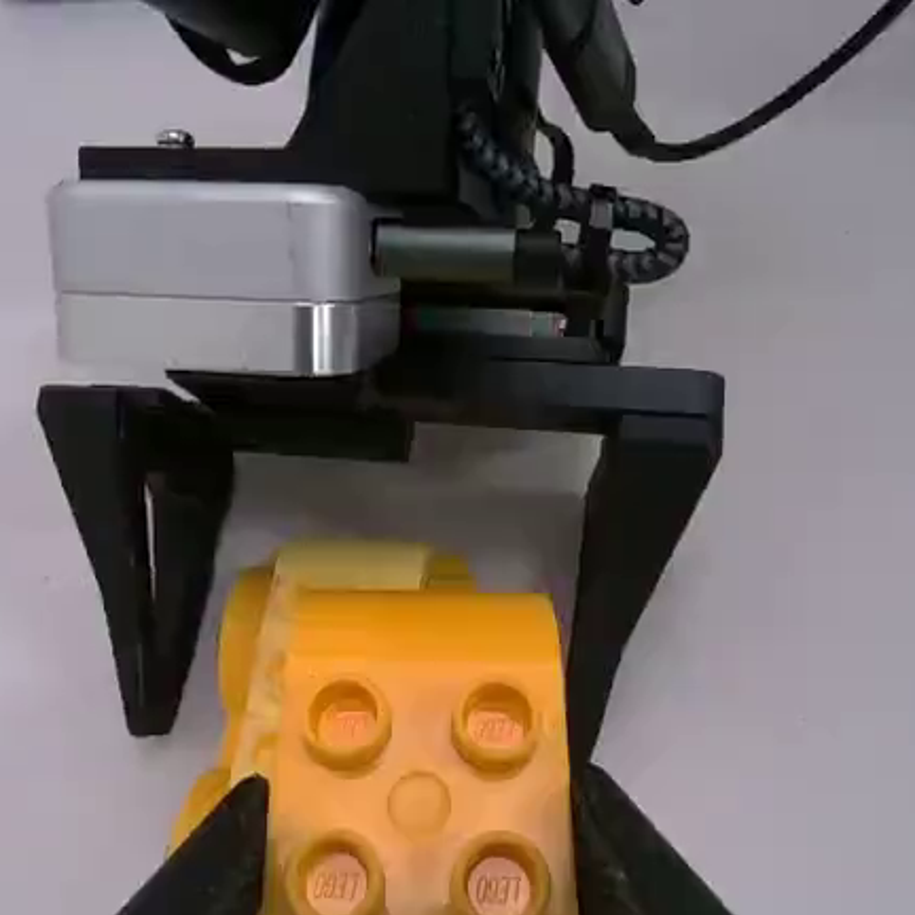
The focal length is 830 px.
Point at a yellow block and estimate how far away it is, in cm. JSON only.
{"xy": [422, 856], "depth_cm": 8.2}
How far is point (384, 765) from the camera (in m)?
0.087
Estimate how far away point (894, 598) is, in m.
0.204
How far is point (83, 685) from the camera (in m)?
0.207
